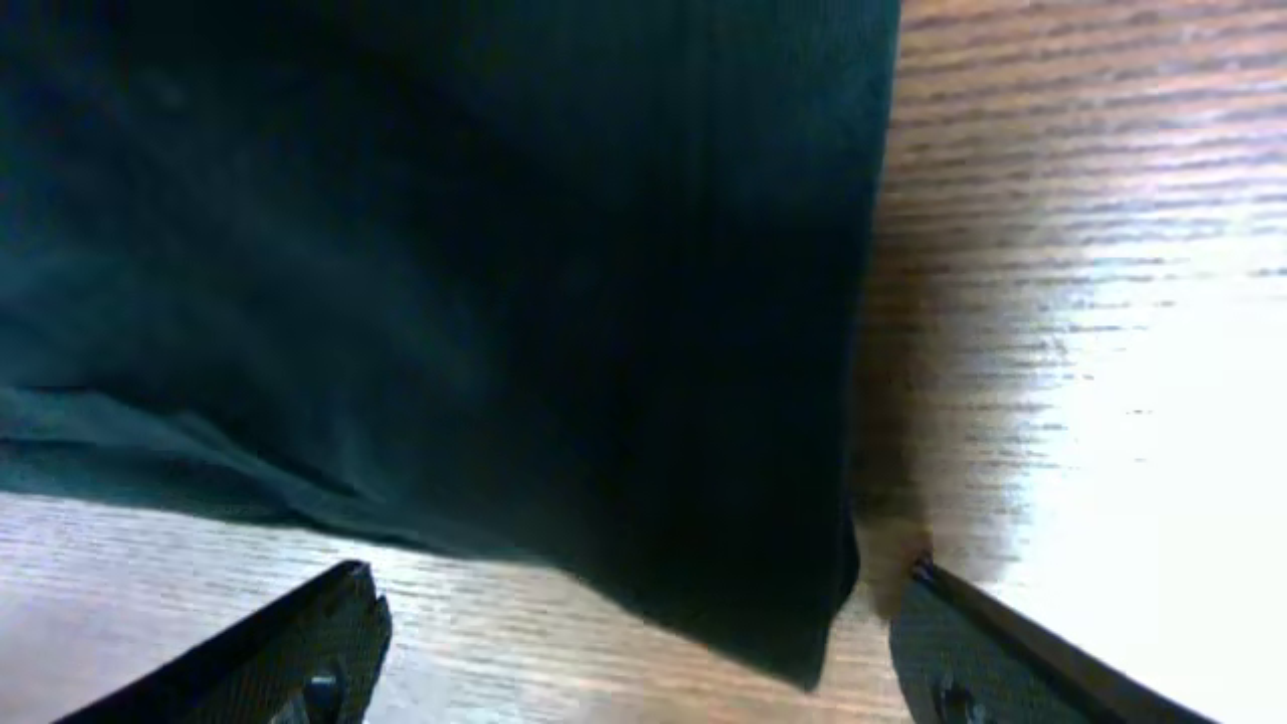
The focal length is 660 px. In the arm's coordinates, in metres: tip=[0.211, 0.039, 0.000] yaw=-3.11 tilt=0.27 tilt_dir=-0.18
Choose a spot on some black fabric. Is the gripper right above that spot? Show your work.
Black fabric: pixel (431, 248)
Going straight down, the gripper lands at: (649, 567)
Error right in the picture ≈ -0.032 m
Error up in the picture ≈ 0.048 m
Picture right, in the arm's axes = (cos(yaw), sin(yaw)) = (cos(-3.11), sin(-3.11)) = (-1.000, -0.032)
Picture up, in the arm's axes = (-sin(yaw), cos(yaw)) = (0.032, -1.000)
Move = error right × picture right + error up × picture up = -0.032 × (-1.000, -0.032) + 0.048 × (0.032, -1.000) = (0.034, -0.047) m
New position = tip + move = (0.211, 0.039) + (0.034, -0.047) = (0.245, -0.008) m
Length of the move = √(0.034² + (-0.047)²) = 0.058 m
Lined up (within 0.02 m)? 0.058 ≥ 0.02, so no
